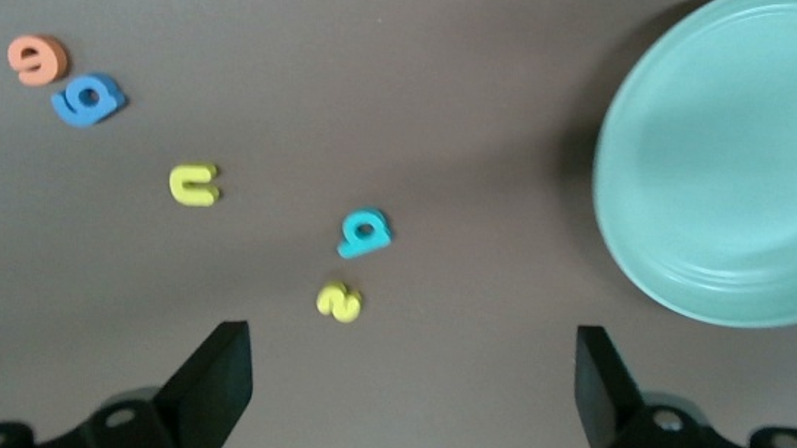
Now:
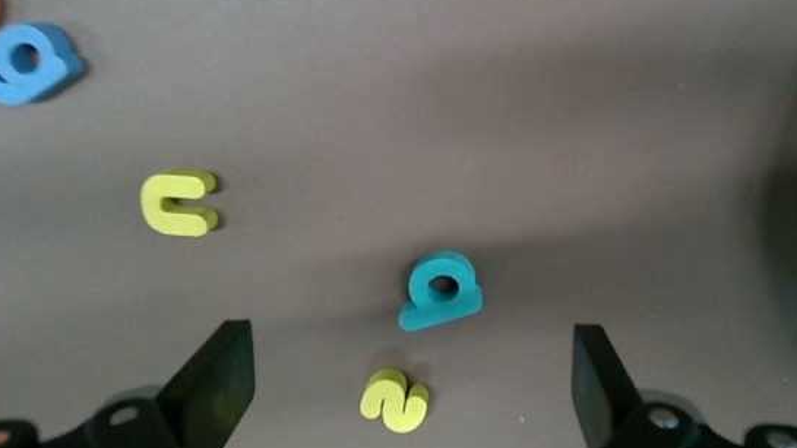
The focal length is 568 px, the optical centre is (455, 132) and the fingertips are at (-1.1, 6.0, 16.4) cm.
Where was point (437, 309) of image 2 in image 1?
[362, 244]
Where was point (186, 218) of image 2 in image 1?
[199, 194]
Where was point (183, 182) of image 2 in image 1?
[197, 171]
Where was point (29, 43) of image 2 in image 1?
[91, 88]
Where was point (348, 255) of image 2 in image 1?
[305, 211]
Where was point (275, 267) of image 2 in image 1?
[258, 222]
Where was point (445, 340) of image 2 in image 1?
[369, 262]
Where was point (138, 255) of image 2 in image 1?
[168, 220]
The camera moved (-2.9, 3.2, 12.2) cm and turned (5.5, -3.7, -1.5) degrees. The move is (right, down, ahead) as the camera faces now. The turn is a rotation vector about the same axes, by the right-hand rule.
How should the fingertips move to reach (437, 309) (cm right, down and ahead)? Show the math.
Same point in image 1: (362, 244)
Lens distortion: small
Without the rotation = (362, 244) rotated by (-5.5, 3.7, 1.5) degrees = (394, 299)
Shift in x = 394 - 437 = -43 px
Pixels from centre = 394 - 455 = -61 px
Depth = (focal length · move right - pixels from centre · move ahead) / shift = (568 · (-2.9) - (-61) · 12.2) / (-43) = (-1647.2 - (-744.2)) / (-43) = -903 / (-43) = 21.0 cm
Right of the camera = (x - centre x) · depth / focal length = (437 - 455) · 21.0 / 568 = -0.7 cm
Down from the camera = (y - centre y) · depth / focal length = (309 - 132) · 21.0 / 568 = 6.5 cm
From the fingertips = (right, down, depth) - fingertips = (-0.7, 6.5, 21.0) - (-1.1, 6.0, 16.4) = (0.4, 0.5, 4.6) cm
Between the fingers? no
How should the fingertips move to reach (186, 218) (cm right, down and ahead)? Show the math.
Same point in image 1: (199, 194)
Lens distortion: small
Without the rotation = (199, 194) rotated by (-5.5, 3.7, 1.5) degrees = (236, 241)
Shift in x = 236 - 186 = 50 px
Pixels from centre = 236 - 455 = -219 px
Depth = (focal length · move right - pixels from centre · move ahead) / shift = (568 · (-2.9) - (-219) · 12.2) / 50 = (-1647.2 - (-2671.8)) / 50 = 1024.6 / 50 = 20.5 cm
Right of the camera = (x - centre x) · depth / focal length = (186 - 455) · 20.5 / 568 = -9.7 cm
Down from the camera = (y - centre y) · depth / focal length = (218 - 132) · 20.5 / 568 = 3.1 cm
From the fingertips = (right, down, depth) - fingertips = (-9.7, 3.1, 20.5) - (-1.1, 6.0, 16.4) = (-8.6, -2.9, 4.1) cm
Between the fingers? no
